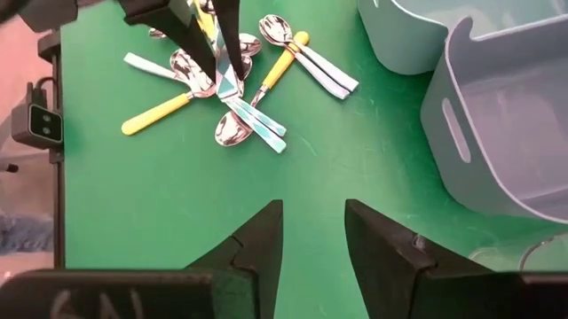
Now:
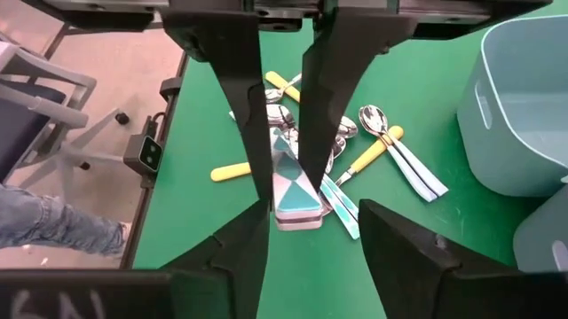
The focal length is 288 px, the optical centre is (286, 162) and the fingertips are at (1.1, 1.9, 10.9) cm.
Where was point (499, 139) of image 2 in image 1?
[388, 15]
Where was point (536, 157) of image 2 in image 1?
[421, 23]
